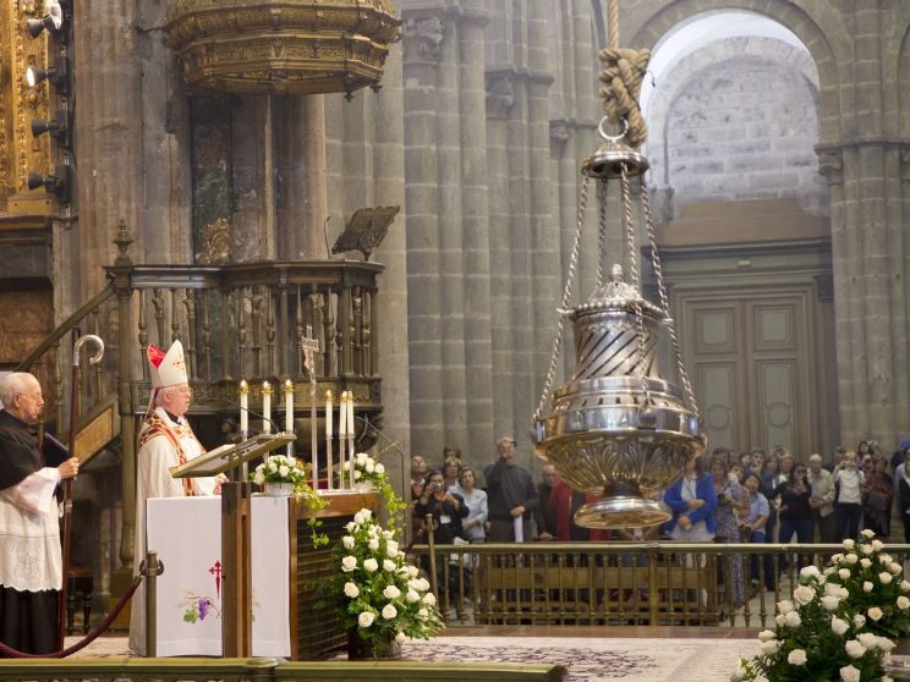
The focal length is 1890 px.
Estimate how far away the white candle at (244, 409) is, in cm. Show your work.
Endpoints: (244, 379), (244, 439)
True span ≈ 29.3 cm
Span in the image = 439 − 379 = 60 px
Depth = focal length × true span ÷ span in the image = 1890 × 29.3 ÷ 60 = 923.0 cm
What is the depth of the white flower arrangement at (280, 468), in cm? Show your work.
Endpoints: (253, 474), (307, 475)
True span ≈ 26.7 cm
Span in the image = √((307 − 253)² + (475 − 474)²) = 54 px
Depth = focal length × true span ÷ span in the image = 1890 × 26.7 ÷ 54 = 934.5 cm
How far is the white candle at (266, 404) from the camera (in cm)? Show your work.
Endpoints: (267, 381), (267, 434)
True span ≈ 26.8 cm
Span in the image = 434 − 381 = 53 px
Depth = focal length × true span ÷ span in the image = 1890 × 26.8 ÷ 53 = 955.7 cm
